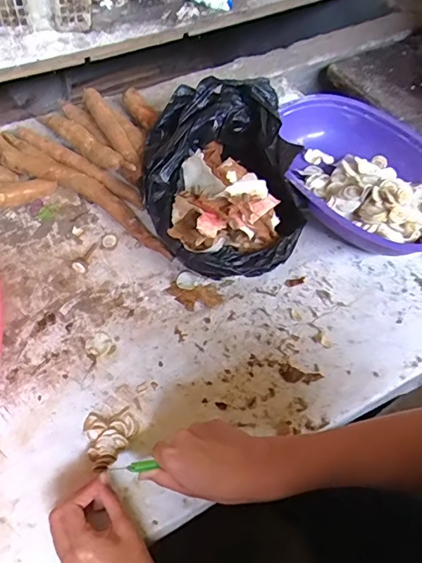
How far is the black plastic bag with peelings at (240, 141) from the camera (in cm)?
61.5
